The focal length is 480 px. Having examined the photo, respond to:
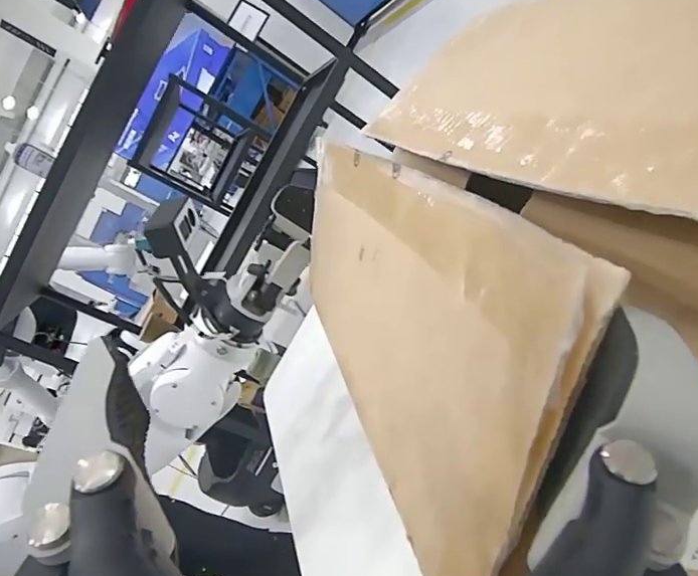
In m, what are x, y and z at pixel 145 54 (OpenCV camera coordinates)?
(-0.419, -0.462, 0.998)

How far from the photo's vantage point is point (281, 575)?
107.3 cm

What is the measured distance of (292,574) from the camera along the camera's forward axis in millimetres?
1082

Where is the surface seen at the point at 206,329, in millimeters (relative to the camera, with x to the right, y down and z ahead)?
(-146, 49, 495)

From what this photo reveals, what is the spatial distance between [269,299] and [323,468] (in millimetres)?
252

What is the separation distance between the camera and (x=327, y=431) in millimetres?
623

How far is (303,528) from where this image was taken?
563 millimetres

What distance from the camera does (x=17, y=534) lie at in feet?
1.833

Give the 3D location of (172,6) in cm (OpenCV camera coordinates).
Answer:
(-35.9, -55.1, 97.8)

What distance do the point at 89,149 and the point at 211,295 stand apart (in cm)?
60.6

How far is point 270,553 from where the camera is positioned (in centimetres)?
108.7

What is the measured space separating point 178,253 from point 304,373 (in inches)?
14.06

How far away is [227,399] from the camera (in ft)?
1.749

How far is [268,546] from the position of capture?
109.6 centimetres

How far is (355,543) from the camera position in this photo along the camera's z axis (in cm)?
47.4
